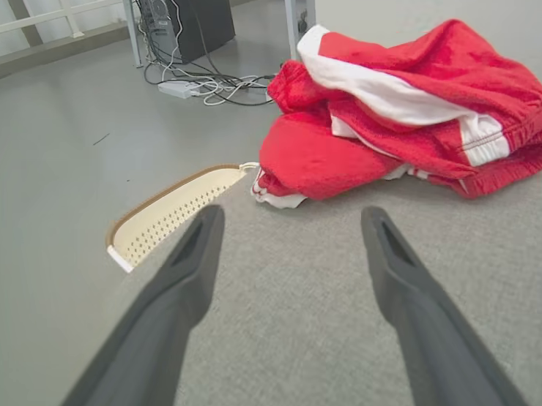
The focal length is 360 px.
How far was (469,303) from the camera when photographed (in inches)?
7.23

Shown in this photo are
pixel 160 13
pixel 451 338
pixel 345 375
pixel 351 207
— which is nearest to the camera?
pixel 451 338

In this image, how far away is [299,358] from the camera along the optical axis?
0.185 m

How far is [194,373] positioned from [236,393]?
0.086ft

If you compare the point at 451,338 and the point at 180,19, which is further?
the point at 180,19

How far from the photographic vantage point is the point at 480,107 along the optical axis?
231 millimetres

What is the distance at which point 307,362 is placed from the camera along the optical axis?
0.183 meters

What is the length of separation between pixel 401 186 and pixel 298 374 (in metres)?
0.154

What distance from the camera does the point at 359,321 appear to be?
192 mm

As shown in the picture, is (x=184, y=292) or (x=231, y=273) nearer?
(x=184, y=292)

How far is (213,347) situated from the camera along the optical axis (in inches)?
7.84

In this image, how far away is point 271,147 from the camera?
28.2 centimetres

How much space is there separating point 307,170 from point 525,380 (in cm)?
17.8

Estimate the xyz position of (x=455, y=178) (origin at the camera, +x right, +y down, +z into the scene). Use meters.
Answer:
(0.130, -0.017, 0.242)

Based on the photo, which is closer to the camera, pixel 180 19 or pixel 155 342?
pixel 155 342

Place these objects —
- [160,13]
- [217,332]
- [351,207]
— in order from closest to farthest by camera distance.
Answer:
[217,332] < [351,207] < [160,13]

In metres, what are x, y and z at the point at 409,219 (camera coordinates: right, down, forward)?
(0.093, 0.011, 0.236)

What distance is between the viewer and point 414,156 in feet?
0.808

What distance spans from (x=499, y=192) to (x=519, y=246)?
1.95 inches

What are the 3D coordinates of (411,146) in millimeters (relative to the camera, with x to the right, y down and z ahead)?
(103, -41, 253)

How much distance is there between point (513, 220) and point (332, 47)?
19.0 cm

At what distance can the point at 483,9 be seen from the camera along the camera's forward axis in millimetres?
634

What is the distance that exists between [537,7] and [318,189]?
0.627 metres
